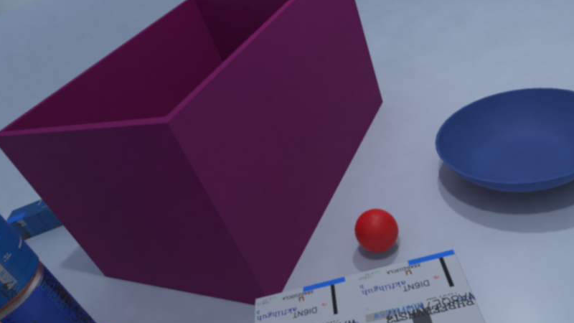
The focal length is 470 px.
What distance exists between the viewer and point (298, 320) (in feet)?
1.189

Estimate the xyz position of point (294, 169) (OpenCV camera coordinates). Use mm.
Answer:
(8, 8, 498)

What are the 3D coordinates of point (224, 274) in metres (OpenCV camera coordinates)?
(-0.061, 0.111, 0.459)

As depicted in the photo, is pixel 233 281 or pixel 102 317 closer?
pixel 233 281

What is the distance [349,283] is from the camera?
1.228 feet

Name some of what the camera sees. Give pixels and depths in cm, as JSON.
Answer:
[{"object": "bowl", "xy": [524, 138], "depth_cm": 52.8}, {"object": "ball", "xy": [376, 230], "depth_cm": 44.7}]

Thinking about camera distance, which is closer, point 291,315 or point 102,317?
point 291,315

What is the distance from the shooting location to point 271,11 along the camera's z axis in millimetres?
687

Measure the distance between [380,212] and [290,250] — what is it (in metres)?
0.102

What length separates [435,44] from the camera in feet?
2.662

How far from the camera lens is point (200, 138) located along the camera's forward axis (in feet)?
1.238

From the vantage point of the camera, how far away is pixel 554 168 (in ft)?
1.564

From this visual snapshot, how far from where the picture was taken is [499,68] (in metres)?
0.675

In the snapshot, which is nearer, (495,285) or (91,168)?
(495,285)

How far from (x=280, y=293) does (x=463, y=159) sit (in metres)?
0.263

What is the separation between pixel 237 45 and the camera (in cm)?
75.4

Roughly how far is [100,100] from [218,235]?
0.282 metres

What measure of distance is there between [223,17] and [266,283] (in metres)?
0.447
